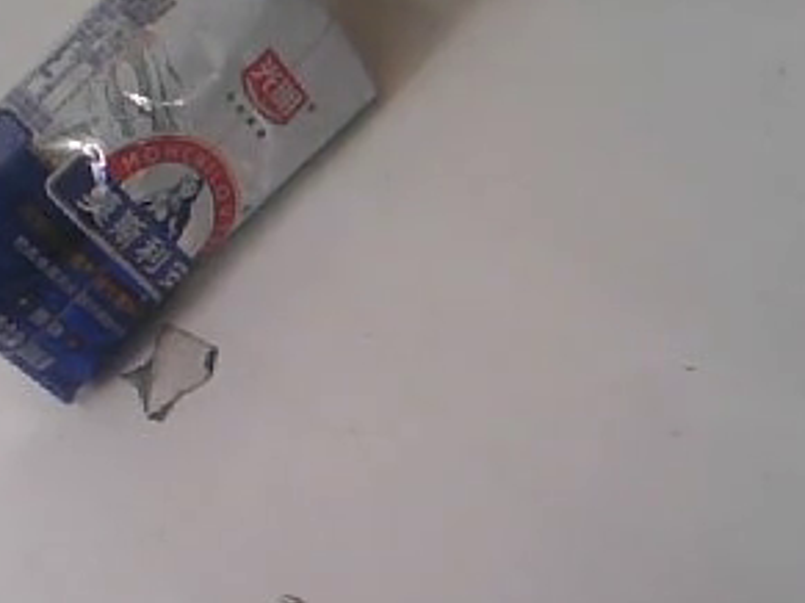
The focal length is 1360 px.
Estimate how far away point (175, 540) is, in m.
0.26
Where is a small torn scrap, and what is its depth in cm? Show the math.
Pixel: (183, 366)
Endpoints: (140, 400), (200, 339)
Size in the image = sqrt((200 - 140)**2 + (400 - 339)**2) = 86 px
Real size ~ 1.8 cm
Distance from the camera = focal length * real size / size in the image = 1360 * 1.8 / 86 = 28.5 cm
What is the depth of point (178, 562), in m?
0.26
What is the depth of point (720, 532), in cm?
20.7
